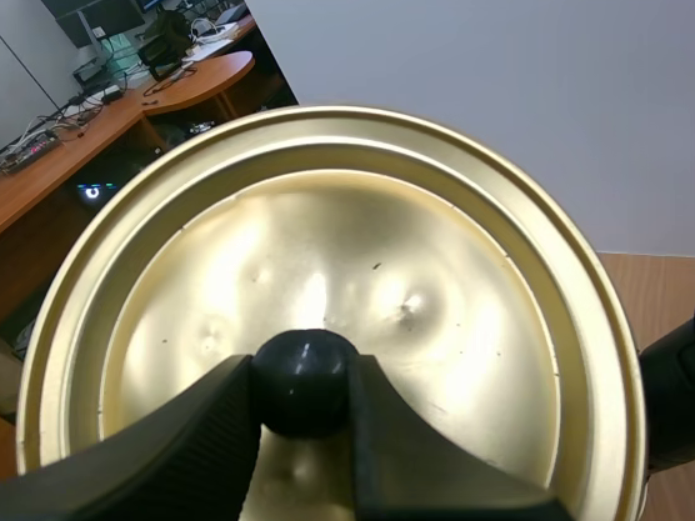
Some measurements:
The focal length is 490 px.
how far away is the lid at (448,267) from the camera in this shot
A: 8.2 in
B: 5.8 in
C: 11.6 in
B
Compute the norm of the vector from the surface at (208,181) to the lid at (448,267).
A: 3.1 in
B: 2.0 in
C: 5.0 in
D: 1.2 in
A
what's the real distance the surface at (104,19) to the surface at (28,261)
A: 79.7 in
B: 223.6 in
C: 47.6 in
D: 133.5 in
C
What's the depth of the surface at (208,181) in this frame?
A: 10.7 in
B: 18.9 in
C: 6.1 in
C
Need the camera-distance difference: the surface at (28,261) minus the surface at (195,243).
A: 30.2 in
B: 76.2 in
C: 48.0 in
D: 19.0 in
B
